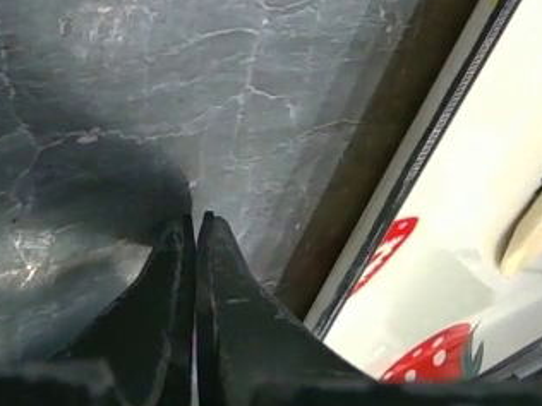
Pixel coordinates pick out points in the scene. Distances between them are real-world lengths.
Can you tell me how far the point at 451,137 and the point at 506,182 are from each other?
61 mm

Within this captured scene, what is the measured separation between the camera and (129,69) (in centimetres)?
11.3

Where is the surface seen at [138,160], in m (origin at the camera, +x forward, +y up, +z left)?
(0.128, 0.008, 0.023)

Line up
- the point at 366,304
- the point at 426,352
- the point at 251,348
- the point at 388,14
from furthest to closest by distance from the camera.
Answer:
the point at 426,352, the point at 366,304, the point at 388,14, the point at 251,348

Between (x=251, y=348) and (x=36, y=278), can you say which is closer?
(x=251, y=348)

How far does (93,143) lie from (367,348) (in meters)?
0.173

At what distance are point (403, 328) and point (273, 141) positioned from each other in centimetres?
14.9

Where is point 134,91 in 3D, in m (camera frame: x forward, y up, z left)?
(0.117, 0.018, 0.022)

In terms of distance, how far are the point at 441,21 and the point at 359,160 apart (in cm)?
3.8

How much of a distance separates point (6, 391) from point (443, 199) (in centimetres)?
20.1

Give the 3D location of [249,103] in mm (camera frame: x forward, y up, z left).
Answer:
(138, 19, 4)

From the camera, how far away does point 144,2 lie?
0.106 m

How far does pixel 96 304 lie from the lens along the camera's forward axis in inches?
5.85

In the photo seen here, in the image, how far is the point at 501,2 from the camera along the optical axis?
0.160 m

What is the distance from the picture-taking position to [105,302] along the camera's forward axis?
5.92 inches

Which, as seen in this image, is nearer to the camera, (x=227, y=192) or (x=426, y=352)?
(x=227, y=192)

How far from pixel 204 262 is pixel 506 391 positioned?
0.277 ft

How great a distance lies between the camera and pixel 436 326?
0.307 metres

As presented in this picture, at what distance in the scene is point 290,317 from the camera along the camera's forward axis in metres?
0.096

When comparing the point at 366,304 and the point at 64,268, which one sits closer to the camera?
the point at 64,268

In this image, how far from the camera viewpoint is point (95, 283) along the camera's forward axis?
0.144 m

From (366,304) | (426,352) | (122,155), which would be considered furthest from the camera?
(426,352)

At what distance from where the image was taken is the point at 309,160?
166 millimetres
